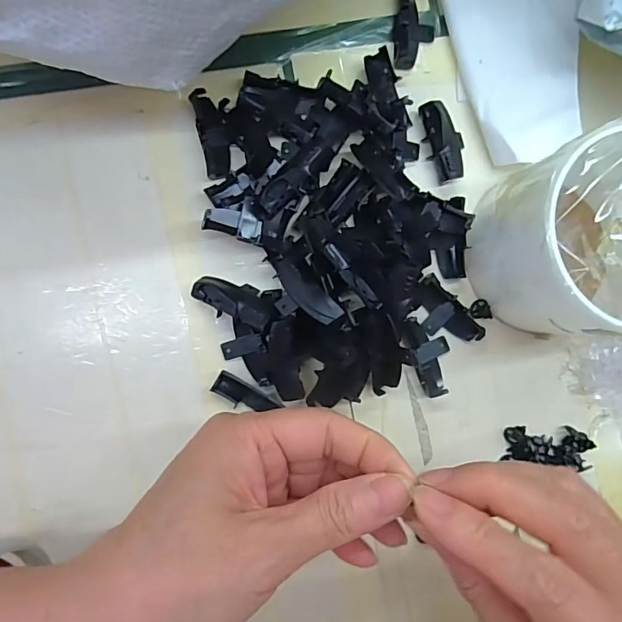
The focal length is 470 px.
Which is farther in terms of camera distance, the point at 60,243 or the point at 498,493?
the point at 60,243

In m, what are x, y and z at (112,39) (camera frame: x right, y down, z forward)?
(-0.065, -0.090, 0.153)

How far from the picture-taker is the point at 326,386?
0.227m

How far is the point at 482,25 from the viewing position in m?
0.242

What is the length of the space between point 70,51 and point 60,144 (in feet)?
0.278

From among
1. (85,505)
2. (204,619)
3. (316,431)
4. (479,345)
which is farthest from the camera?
(479,345)

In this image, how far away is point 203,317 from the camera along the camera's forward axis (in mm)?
233

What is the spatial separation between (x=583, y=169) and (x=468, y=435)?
140 millimetres

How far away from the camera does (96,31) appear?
0.492 feet

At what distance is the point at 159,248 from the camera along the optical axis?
0.763 feet

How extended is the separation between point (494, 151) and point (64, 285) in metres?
0.229

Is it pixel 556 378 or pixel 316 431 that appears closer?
pixel 316 431

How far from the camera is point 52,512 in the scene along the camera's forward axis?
222 mm

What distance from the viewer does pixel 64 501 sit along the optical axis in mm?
223

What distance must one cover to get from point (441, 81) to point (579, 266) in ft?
0.432

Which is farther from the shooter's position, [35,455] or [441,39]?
[441,39]

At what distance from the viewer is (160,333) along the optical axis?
22.9cm

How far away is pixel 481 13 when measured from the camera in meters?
0.243

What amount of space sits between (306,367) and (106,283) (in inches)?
4.20

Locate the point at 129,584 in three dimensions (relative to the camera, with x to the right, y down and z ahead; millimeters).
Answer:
(-55, 84, 143)

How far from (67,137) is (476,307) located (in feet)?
0.735

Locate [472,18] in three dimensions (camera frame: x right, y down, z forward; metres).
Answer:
(0.084, -0.152, 0.242)

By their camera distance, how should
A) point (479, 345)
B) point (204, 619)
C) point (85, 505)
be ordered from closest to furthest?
point (204, 619) < point (85, 505) < point (479, 345)
